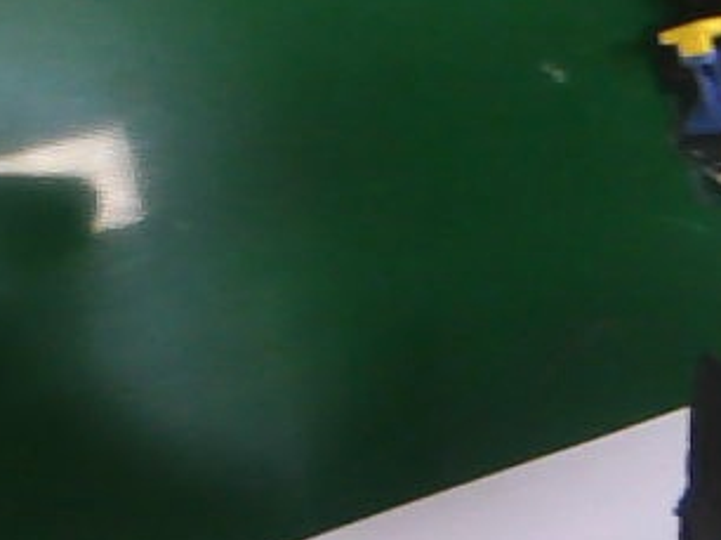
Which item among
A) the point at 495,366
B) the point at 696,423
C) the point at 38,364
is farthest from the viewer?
the point at 495,366

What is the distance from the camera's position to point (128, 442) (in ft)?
0.636

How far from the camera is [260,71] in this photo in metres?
0.196

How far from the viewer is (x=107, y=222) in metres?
0.191

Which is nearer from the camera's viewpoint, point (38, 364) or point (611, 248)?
point (38, 364)

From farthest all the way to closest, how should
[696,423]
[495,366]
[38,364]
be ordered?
[495,366], [38,364], [696,423]

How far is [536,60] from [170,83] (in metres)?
0.066

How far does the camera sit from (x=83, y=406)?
192 mm

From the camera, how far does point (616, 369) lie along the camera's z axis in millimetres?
216

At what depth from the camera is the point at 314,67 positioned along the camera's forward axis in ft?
0.650

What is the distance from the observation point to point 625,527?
0.961 feet

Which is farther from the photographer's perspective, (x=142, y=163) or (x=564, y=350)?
(x=564, y=350)

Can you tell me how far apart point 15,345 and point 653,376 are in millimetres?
114

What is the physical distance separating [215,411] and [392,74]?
6.6 cm

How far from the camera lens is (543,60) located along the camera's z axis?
0.684ft

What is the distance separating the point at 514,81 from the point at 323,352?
0.059 metres

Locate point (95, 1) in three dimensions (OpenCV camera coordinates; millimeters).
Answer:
(-44, -45, 189)

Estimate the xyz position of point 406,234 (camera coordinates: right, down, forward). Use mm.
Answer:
(8, -6, 204)

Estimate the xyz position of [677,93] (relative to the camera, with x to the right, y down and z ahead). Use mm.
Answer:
(57, -32, 212)

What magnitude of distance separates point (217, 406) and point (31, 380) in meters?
0.031

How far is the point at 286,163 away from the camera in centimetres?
19.8

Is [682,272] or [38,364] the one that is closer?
[38,364]
